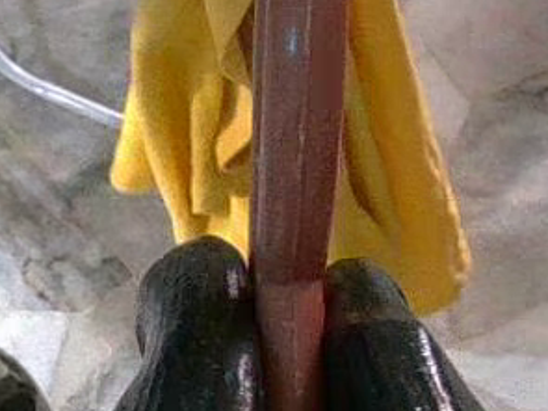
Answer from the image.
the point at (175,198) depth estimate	167 mm
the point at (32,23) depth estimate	1245 mm
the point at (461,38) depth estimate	1115 mm
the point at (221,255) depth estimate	84 mm
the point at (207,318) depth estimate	73 mm
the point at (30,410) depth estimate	556 mm
